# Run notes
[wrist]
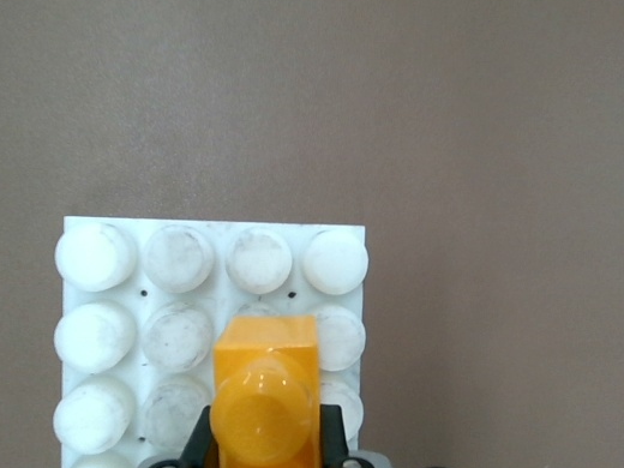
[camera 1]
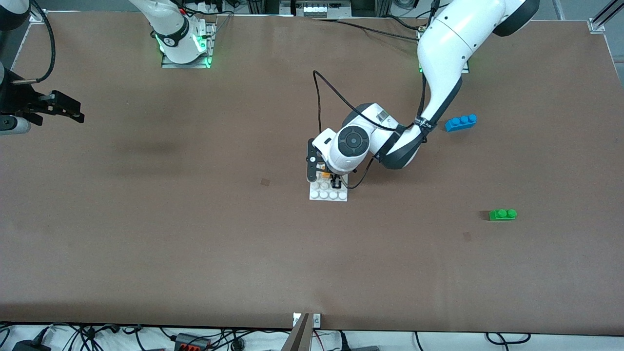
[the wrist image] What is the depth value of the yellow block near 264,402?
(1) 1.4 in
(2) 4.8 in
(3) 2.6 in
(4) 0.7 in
(2) 4.8 in
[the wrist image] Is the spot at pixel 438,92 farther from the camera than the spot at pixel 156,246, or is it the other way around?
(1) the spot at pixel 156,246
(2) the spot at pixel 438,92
(2) the spot at pixel 438,92
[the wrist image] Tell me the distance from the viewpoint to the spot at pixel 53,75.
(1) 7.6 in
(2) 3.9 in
(1) 7.6 in
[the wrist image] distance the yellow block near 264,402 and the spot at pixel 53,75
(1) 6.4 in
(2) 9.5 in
(1) 6.4 in
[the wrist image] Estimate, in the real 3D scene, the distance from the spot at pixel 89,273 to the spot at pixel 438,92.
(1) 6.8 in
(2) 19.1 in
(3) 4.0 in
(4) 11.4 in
(1) 6.8 in
